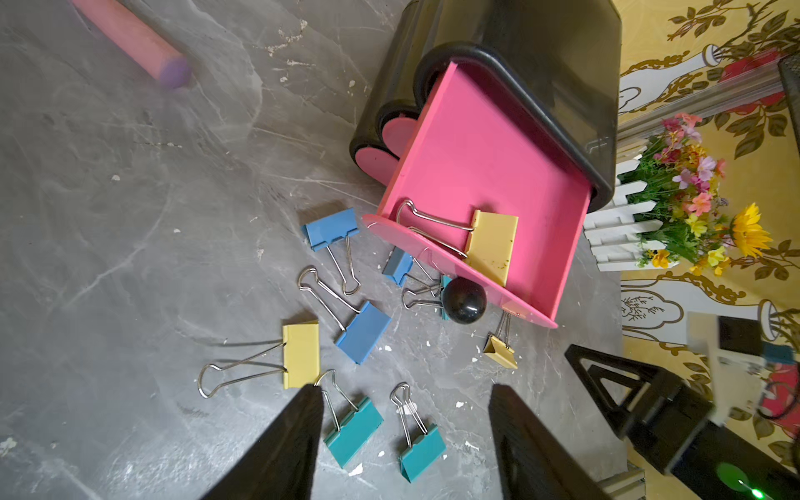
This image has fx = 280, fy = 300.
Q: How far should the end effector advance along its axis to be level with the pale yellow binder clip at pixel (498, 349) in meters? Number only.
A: 0.211
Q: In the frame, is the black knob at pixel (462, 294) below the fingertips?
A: no
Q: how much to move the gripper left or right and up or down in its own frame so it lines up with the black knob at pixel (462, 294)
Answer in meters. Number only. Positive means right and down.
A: (+0.041, +0.025)
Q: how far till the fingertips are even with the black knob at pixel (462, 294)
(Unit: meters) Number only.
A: 0.090
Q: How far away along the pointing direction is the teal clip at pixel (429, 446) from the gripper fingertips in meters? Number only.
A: 0.111
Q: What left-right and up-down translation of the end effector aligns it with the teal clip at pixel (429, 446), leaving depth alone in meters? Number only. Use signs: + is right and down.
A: (+0.030, +0.227)
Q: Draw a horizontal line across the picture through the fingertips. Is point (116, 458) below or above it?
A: below
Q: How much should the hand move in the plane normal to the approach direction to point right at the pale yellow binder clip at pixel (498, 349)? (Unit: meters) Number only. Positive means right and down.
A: (+0.130, +0.200)
